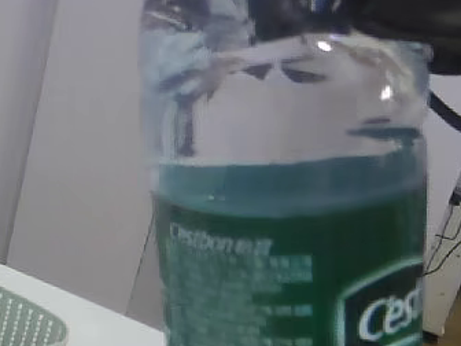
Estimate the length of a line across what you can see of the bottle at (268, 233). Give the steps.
Physical size ≈ 5.2 cm
Opposite edges: (157, 233), (424, 233)
Size in the image = 424 - 157 = 267 px
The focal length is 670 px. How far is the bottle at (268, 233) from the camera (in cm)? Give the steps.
Distance = focal length * physical size / size in the image = 670 * 5.2 / 267 = 13.0 cm
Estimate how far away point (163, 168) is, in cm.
13.5
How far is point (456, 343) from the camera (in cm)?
274.9
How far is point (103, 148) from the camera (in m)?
1.886
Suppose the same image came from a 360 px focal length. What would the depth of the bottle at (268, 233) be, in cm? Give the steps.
Distance = focal length * physical size / size in the image = 360 * 5.2 / 267 = 7.0 cm
